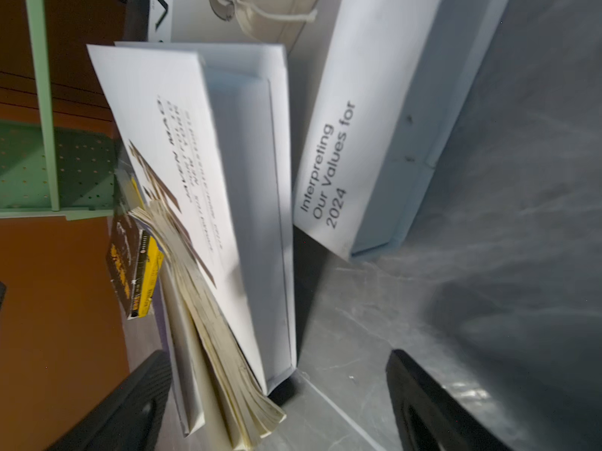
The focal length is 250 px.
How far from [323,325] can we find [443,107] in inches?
4.55

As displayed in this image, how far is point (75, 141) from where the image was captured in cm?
54.6

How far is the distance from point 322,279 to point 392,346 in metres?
0.046

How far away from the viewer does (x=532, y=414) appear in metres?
0.091

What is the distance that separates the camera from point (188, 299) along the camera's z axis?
177 mm

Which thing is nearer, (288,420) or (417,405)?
(417,405)

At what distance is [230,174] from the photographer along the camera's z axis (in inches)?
2.96

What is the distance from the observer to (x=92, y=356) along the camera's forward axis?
621 mm

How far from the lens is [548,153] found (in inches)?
3.23

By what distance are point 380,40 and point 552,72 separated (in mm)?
52

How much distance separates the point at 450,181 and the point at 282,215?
0.210 ft

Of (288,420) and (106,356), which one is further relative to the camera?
(106,356)

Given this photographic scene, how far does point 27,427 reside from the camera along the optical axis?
0.511 m

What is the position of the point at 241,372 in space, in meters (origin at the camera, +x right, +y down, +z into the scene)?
(-0.038, 0.085, 0.156)

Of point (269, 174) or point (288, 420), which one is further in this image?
point (288, 420)

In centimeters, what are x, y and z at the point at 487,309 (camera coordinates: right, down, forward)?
(6.5, 2.7, 9.7)

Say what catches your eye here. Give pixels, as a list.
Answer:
- white black-barred book [198,186]

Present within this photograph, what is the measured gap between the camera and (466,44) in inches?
3.34
